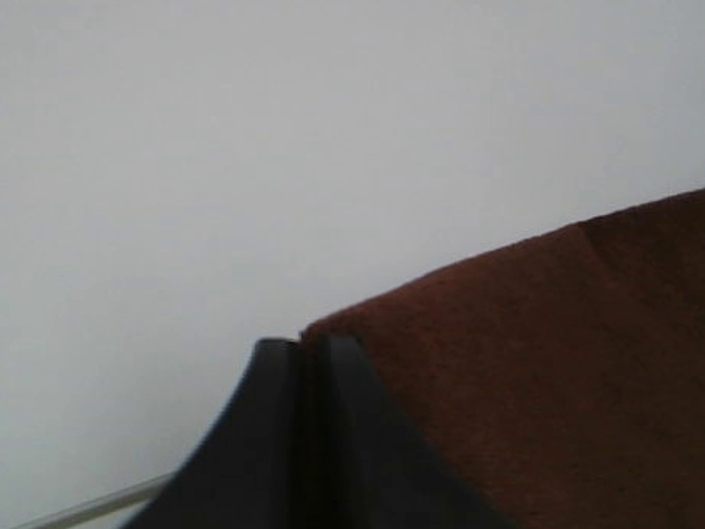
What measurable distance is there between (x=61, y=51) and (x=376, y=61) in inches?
6.49

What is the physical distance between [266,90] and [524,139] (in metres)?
0.123

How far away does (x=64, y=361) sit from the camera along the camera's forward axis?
24.5 centimetres

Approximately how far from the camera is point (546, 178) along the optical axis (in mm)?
321

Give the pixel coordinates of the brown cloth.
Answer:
(616, 367)

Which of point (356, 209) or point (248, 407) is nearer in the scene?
point (248, 407)

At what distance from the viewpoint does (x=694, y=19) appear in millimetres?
428

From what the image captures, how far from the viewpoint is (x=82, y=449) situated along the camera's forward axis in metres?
0.223

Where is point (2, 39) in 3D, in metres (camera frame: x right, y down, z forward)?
(-0.187, -0.120, 0.391)

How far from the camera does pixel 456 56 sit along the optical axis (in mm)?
391

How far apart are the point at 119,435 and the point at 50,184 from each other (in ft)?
0.418

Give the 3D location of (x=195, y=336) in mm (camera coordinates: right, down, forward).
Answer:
(-52, 24, 254)

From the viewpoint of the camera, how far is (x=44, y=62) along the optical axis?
0.375 m

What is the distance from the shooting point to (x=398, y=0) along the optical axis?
1.431ft

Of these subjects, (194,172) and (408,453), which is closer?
(408,453)

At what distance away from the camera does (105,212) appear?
0.972 feet

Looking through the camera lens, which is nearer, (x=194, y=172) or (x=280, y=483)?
(x=280, y=483)

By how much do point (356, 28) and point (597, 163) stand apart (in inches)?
6.10
